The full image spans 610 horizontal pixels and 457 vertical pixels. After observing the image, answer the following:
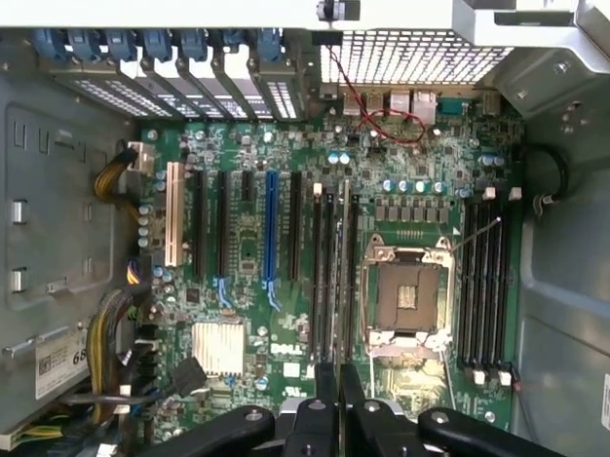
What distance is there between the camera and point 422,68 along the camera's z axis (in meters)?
0.252

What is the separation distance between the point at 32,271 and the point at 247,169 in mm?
170

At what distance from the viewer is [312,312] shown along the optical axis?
1.067 ft

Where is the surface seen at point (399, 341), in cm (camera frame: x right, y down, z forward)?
(7.9, 9.5, 31.9)

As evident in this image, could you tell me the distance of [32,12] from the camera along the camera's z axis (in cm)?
17.6

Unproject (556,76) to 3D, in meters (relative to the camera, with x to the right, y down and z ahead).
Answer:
(0.136, -0.082, 0.205)

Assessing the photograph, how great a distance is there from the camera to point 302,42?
222 mm

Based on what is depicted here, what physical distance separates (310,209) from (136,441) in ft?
0.831

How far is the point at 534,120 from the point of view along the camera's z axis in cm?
29.9

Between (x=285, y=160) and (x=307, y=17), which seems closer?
(x=307, y=17)

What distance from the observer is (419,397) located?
32.5cm

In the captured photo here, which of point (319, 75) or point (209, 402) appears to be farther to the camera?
point (209, 402)

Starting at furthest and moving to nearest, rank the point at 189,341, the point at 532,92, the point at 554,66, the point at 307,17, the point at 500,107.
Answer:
the point at 189,341
the point at 500,107
the point at 532,92
the point at 554,66
the point at 307,17

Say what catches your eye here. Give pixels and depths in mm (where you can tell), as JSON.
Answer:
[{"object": "ram", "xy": [345, 276]}, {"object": "CPU socket", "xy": [404, 296], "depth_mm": 322}]

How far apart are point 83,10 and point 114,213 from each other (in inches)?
6.60

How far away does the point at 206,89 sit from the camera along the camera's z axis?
0.249 metres

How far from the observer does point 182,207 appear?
32.8cm

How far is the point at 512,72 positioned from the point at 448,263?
0.496ft
